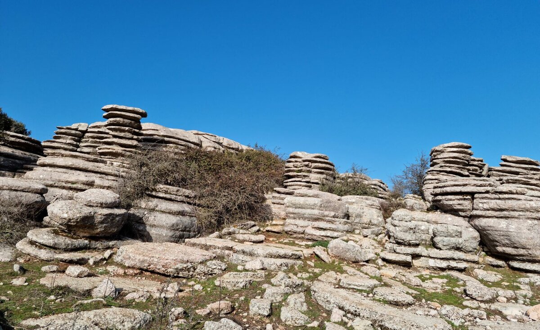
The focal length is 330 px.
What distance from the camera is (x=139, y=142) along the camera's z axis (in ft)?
41.0

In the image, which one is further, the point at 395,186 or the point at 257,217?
the point at 395,186

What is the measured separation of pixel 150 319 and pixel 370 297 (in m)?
3.53

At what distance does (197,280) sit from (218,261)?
64cm

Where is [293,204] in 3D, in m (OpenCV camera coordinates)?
(0.73, 1.25, 10.38)

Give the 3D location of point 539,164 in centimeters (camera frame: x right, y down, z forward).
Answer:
(1179, -4, 1436)

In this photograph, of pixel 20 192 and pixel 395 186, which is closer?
pixel 20 192

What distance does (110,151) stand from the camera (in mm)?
11367

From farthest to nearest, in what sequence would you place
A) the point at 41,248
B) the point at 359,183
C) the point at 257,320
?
the point at 359,183, the point at 41,248, the point at 257,320

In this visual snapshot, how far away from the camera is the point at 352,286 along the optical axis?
237 inches

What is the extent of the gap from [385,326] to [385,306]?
61 cm

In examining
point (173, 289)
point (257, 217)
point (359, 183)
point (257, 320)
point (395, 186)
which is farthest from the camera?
point (395, 186)

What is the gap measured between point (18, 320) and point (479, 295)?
23.4ft

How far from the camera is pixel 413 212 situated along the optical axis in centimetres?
887

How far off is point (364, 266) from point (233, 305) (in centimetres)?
359

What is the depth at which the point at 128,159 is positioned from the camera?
1107cm

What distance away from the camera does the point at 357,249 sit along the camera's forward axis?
25.4ft

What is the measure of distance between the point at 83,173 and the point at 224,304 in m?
6.83

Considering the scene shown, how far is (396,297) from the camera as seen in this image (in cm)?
551

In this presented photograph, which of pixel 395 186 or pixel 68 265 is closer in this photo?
pixel 68 265

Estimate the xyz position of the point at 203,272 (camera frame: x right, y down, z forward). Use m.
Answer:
(-1.29, 2.07, 6.34)

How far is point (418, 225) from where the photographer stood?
8469 millimetres

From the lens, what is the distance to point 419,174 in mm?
17625
